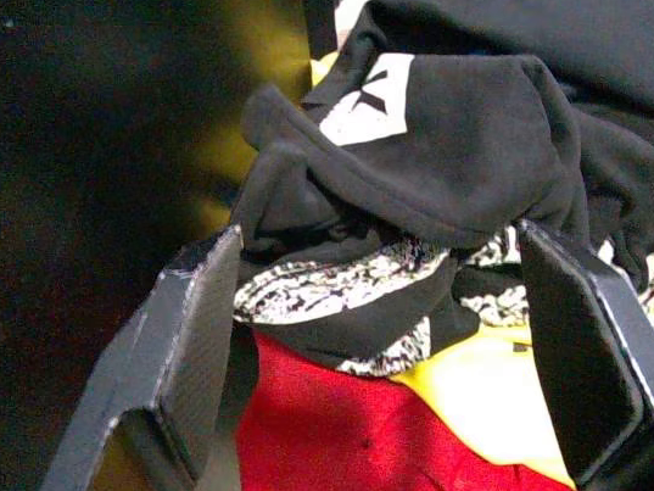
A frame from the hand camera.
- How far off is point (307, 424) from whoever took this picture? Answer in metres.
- Depth: 0.227 m.
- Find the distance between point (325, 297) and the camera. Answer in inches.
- Approximately 7.4 in.
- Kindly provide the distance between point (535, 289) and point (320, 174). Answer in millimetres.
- Best guess: 97 mm.
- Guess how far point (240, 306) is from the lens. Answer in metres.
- Close to 0.201 m.
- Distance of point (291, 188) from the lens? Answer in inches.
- Roughly 7.2 in from the viewpoint.
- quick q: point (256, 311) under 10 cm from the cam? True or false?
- False.
